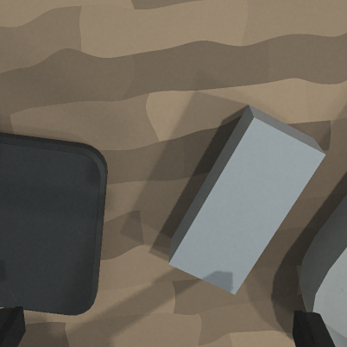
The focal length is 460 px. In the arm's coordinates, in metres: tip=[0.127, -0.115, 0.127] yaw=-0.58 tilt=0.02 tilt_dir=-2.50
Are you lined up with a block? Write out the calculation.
Block: pixel (243, 199)
Going straight down, the gripper lands at: (171, 221)
Offset right in the picture ≈ 0.028 m
Offset up in the picture ≈ 0.019 m
Picture right, in the arm's axes = (cos(yaw), sin(yaw)) = (cos(-0.58), sin(-0.58)) = (0.836, -0.548)
Picture up, in the arm's axes = (-sin(yaw), cos(yaw)) = (0.548, 0.836)
Move = offset right × picture right + offset up × picture up = 0.028 × (0.836, -0.548) + 0.019 × (0.548, 0.836) = (0.034, 0.001) m
New position = tip + move = (0.127, -0.115) + (0.034, 0.001) = (0.161, -0.114) m
Length of the move = √(0.034² + 0.001²) = 0.034 m
Lined up (within 0.02 m)? 0.034 ≥ 0.02, so no
